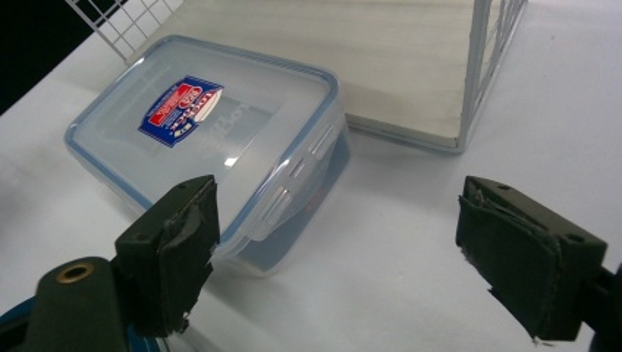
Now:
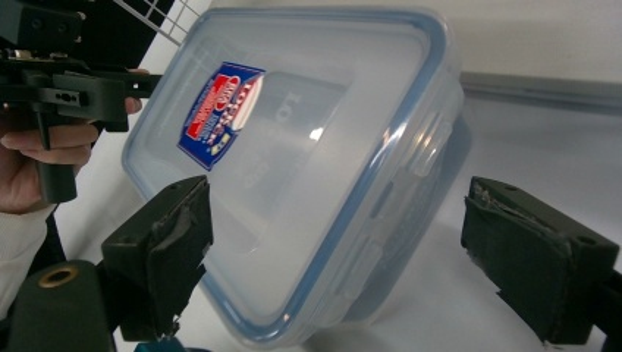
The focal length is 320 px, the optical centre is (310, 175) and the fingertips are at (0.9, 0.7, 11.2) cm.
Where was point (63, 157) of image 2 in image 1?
out of view
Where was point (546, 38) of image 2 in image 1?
[393, 103]
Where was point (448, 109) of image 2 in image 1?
[336, 123]
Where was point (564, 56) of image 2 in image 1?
[401, 114]
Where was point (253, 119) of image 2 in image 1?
[212, 116]
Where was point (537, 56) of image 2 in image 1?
[387, 111]
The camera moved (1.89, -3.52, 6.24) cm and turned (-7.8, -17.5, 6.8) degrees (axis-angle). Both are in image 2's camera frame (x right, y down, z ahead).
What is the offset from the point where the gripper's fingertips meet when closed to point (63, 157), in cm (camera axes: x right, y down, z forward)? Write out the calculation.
In image 1: out of view, so can't triangulate
Depth by eye: about 25.4 cm
Right of the camera: about -19.8 cm
Down from the camera: about -1.4 cm
Offset = (right, down, depth) - fingertips = (-19.8, -1.4, 25.4) - (0.9, 0.7, 11.2) = (-20.7, -2.1, 14.2) cm
Between the fingers? no
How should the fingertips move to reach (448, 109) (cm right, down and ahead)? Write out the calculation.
In image 1: (336, 123)
Lens distortion: small
Without the rotation = (336, 123) rotated by (7.8, 17.5, -6.8) degrees = (433, 62)
Parallax in y = 62 - 109 = -47 px
Pixels from centre = 62 - 175 = -113 px
Depth = (focal length * move down - pixels from centre * move ahead) / parallax = (320 * (-3.52) - (-113) * 6.24) / (-47) = (-1126.4 - (-705.12)) / (-47) = -421.28 / (-47) = 9.0 cm
Right of the camera = (x - centre x) * depth / focal length = (448 - 310) * 9.0 / 320 = 3.9 cm
Down from the camera = (y - centre y) * depth / focal length = (109 - 175) * 9.0 / 320 = -1.9 cm
Offset = (right, down, depth) - fingertips = (3.9, -1.9, 9.0) - (0.9, 0.7, 11.2) = (3.0, -2.6, -2.2) cm
Between the fingers? no
